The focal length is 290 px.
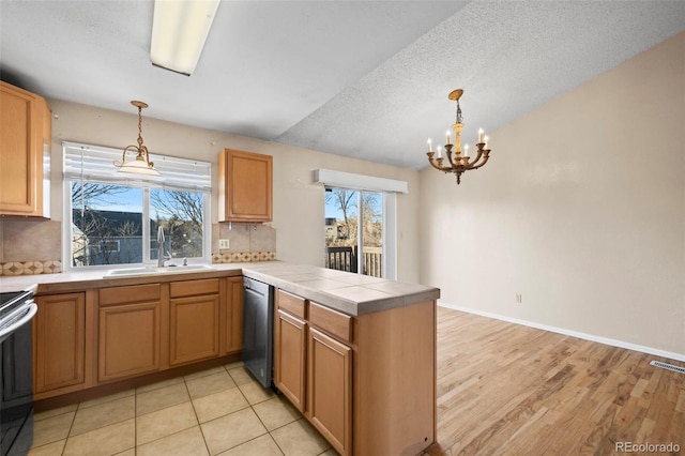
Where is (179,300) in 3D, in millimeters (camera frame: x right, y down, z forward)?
(-1351, 598, 2375)

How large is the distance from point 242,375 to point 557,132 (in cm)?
444

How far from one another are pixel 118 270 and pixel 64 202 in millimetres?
716

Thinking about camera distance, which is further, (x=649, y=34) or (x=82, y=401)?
(x=649, y=34)

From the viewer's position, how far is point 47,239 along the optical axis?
236 centimetres

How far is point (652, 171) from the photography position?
295cm

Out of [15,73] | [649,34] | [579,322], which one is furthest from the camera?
[579,322]

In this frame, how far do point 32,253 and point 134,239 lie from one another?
2.21ft

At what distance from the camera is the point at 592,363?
2.72 meters

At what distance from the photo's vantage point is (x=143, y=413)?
1957 mm

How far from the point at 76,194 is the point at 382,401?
300 cm

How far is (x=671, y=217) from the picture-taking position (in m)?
2.85

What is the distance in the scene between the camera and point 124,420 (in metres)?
1.89

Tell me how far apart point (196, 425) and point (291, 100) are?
100 inches

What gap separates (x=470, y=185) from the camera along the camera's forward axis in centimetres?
438

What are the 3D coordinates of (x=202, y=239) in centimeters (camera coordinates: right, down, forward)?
(-151, 12, 311)

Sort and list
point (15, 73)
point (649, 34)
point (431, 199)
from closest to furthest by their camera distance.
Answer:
point (15, 73) < point (649, 34) < point (431, 199)

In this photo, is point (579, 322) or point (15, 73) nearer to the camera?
point (15, 73)

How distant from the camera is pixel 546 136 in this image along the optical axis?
365cm

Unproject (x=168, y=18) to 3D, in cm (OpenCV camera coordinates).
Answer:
(-96, -116, 159)

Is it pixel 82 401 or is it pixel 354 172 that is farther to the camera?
pixel 354 172

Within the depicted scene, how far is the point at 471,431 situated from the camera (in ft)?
5.87

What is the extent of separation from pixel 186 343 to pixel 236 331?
0.40 m
